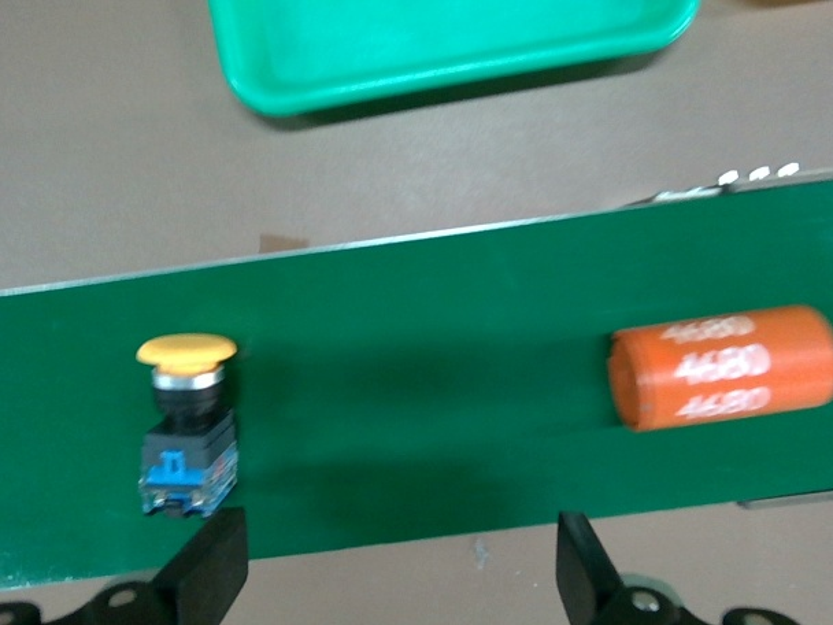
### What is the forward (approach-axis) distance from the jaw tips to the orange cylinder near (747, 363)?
5.9 cm.

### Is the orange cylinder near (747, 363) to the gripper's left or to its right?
Right.

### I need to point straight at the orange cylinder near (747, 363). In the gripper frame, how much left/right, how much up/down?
Right by 13.8 cm, up by 3.9 cm.

